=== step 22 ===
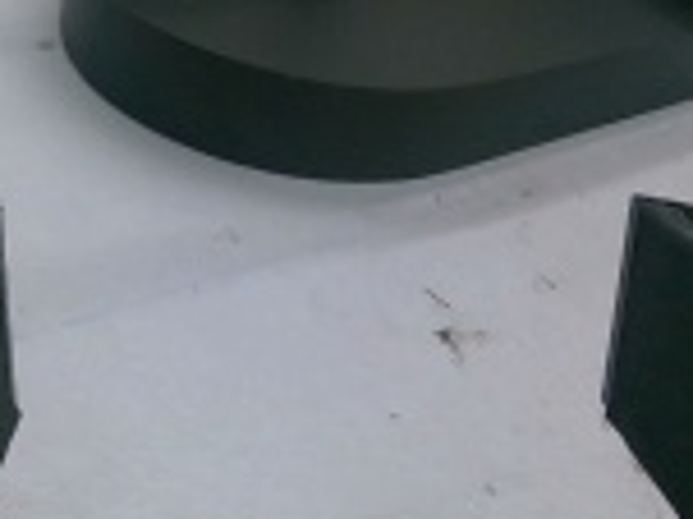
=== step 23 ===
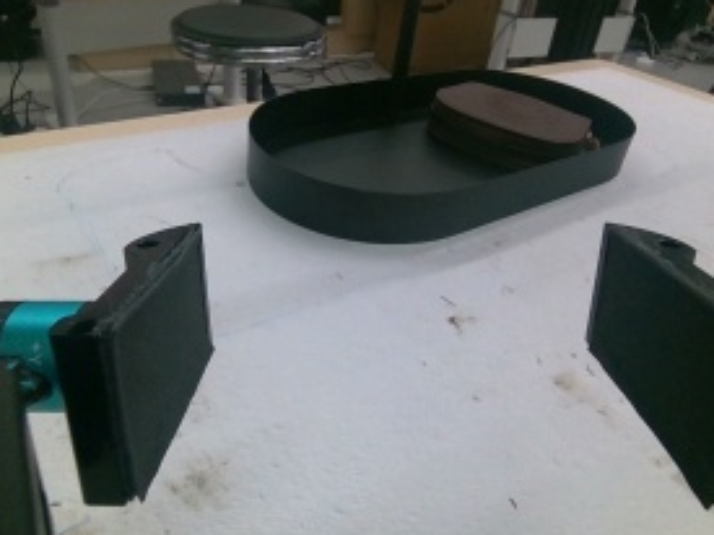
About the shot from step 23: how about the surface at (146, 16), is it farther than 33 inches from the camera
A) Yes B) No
A
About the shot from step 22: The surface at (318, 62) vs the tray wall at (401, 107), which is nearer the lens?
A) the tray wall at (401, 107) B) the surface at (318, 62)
A
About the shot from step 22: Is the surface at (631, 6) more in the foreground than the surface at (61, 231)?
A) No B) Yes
A
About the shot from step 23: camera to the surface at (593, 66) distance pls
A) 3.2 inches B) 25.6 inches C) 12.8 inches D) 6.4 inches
B
